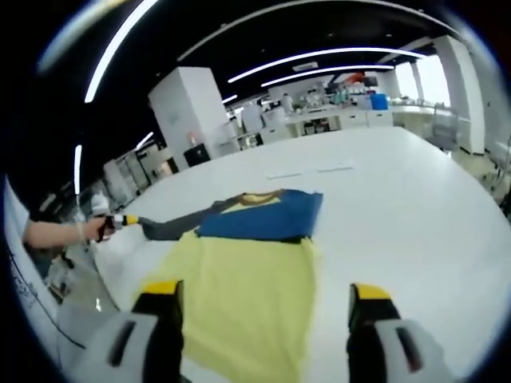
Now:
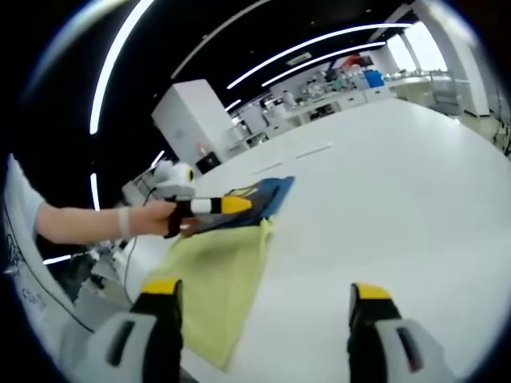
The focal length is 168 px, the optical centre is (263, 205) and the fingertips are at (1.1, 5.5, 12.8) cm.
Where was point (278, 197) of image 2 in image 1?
[312, 214]
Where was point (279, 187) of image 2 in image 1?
[310, 202]
